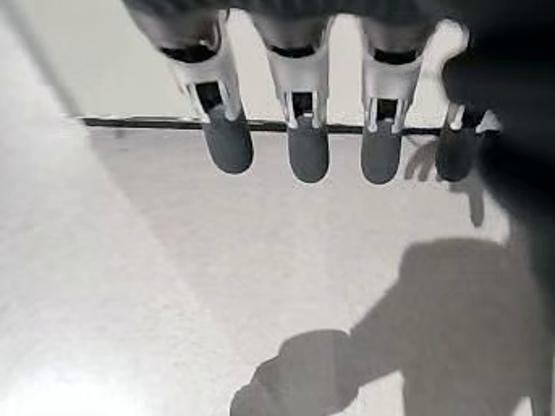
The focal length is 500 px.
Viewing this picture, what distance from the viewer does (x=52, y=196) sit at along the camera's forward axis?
68.1cm

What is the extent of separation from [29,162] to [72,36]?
0.21 m

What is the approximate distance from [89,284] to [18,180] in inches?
6.22

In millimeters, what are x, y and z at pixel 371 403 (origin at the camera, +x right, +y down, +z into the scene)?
(124, 261, 620)

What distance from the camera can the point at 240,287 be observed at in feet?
2.16

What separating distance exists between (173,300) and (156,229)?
9.7 cm

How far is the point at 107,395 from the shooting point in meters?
0.60

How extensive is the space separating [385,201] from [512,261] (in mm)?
203

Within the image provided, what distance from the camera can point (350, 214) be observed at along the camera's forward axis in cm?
70.5

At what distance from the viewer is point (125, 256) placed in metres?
0.66

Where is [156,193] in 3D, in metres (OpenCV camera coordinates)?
(-0.157, -0.014, 0.693)

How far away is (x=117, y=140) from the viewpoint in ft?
2.33

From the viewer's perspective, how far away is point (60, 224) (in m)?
0.67

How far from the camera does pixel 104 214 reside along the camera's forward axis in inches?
26.69

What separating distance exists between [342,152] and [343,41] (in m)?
0.20

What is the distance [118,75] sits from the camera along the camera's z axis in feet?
2.01

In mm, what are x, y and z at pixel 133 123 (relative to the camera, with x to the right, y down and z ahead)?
(-183, -102, 708)

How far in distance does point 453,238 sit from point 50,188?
53.8cm
